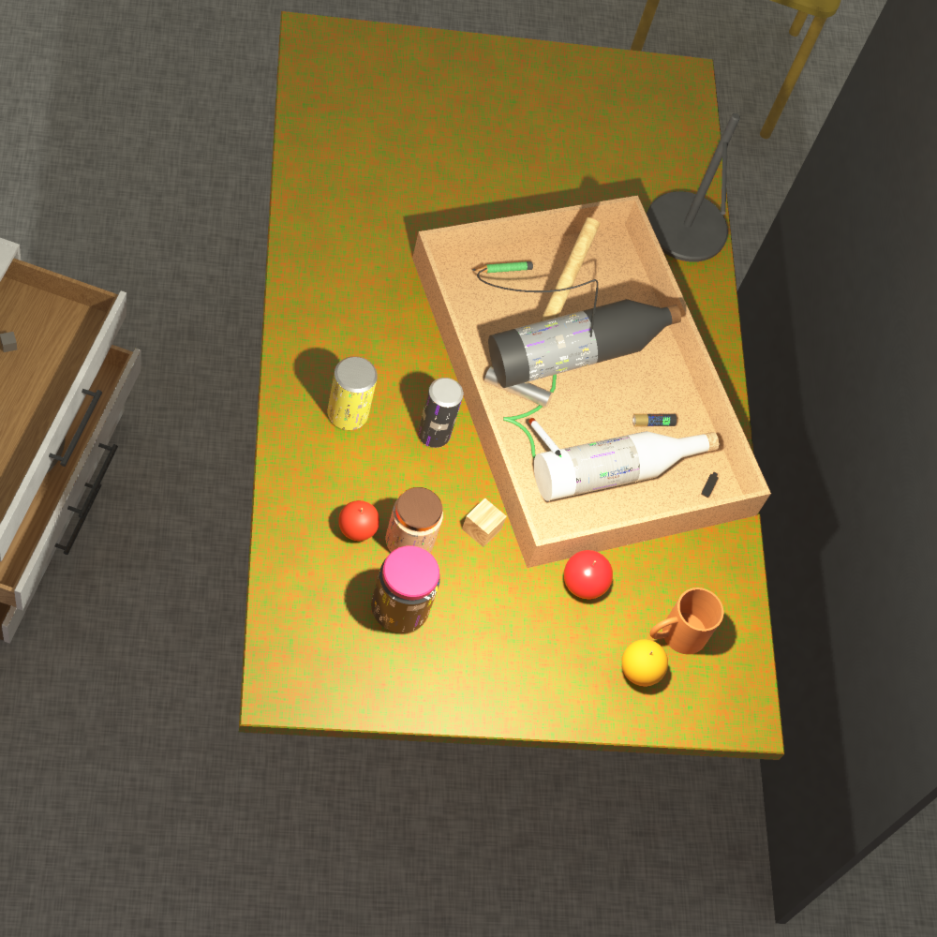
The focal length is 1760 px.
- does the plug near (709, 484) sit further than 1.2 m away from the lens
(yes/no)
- yes
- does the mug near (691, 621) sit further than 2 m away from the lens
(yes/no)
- yes
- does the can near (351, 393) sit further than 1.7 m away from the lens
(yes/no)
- yes
